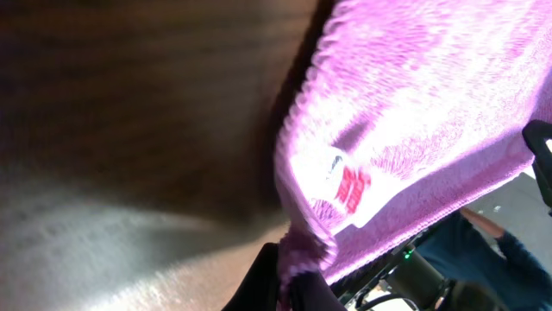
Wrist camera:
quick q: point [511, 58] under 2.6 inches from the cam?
No.
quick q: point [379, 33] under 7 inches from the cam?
Yes.
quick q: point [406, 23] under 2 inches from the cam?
No.
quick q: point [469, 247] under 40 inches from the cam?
No.
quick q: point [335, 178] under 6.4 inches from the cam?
Yes.
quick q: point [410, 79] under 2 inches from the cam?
No.
